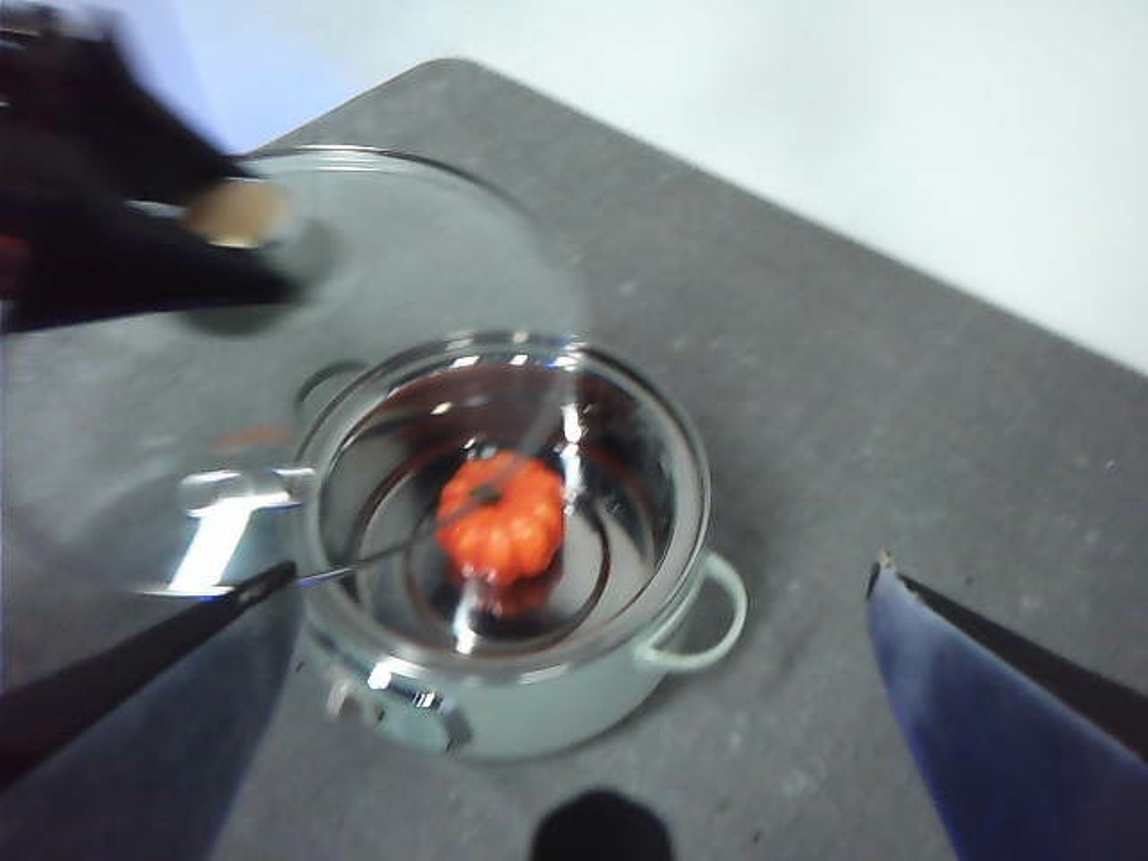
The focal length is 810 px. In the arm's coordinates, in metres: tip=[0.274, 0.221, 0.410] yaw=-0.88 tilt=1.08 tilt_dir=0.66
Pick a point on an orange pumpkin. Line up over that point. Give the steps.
Orange pumpkin: at (503, 519)
Going straight down, the gripper lands: below the image
Error right in the image: about -0.029 m
Error up in the image: about 0.196 m
Image right, in the arm's axes = (cos(yaw), sin(yaw)) = (cos(-0.88), sin(-0.88)) = (0.637, -0.771)
Image up, in the arm's axes = (-sin(yaw), cos(yaw)) = (0.771, 0.637)
Move = error right * image right + error up * image up = -0.029 * (0.637, -0.771) + 0.196 * (0.771, 0.637) = (0.133, 0.147) m
Target = tip + move = (0.274, 0.221) + (0.133, 0.147) = (0.407, 0.368) m
Distance to move = sqrt(0.133^2 + 0.147^2) = 0.198 m
Lined up before the move (within 0.02 m)? 0.198 >= 0.02, so no
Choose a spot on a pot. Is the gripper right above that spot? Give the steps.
Pot: at (540, 691)
Going straight down, the gripper lands: below the image
Error right in the image: about -0.003 m
Error up in the image: about 0.093 m
Image right, in the arm's axes = (cos(yaw), sin(yaw)) = (cos(-0.88), sin(-0.88)) = (0.637, -0.771)
Image up, in the arm's axes = (-sin(yaw), cos(yaw)) = (0.771, 0.637)
Move = error right * image right + error up * image up = -0.003 * (0.637, -0.771) + 0.093 * (0.771, 0.637) = (0.070, 0.062) m
Target = tip + move = (0.274, 0.221) + (0.070, 0.062) = (0.344, 0.283) m
Distance to move = sqrt(0.070^2 + 0.062^2) = 0.094 m
Lined up (within 0.02 m)? 0.094 >= 0.02, so no
